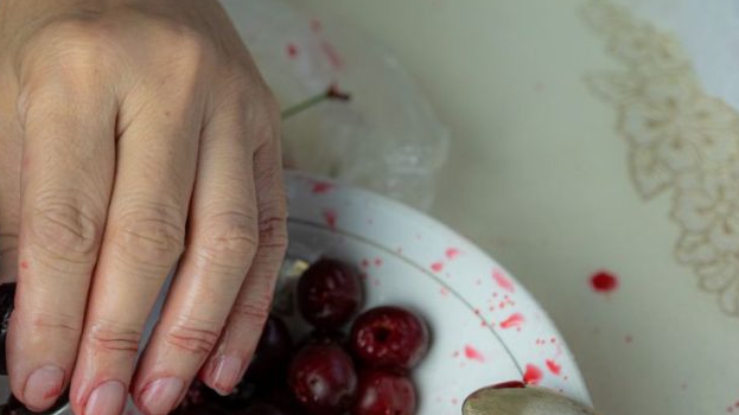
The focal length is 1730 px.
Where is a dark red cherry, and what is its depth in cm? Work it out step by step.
Position in the image: (389, 338)
Edges: (349, 334), (428, 340)
Apparent span = √((428 - 349)² + (340 - 334)²) = 79 px
Physical span ≈ 2.4 cm
Distance = focal length × physical span / apparent span = 1730 × 2.4 / 79 = 52.6 cm
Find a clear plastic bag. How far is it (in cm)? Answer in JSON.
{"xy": [284, 57], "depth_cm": 64.5}
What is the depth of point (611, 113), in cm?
61.7
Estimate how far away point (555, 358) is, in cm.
48.9
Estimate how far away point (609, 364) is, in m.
0.540
